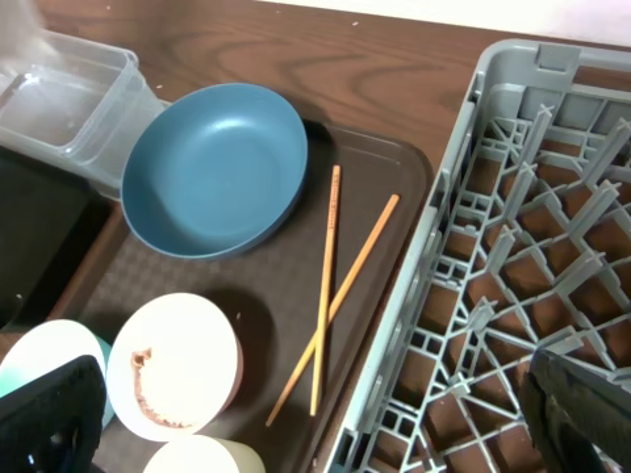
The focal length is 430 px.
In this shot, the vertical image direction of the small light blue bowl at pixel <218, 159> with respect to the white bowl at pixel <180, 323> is up.
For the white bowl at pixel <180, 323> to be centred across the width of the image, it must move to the right.
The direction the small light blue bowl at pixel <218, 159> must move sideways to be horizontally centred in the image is right.
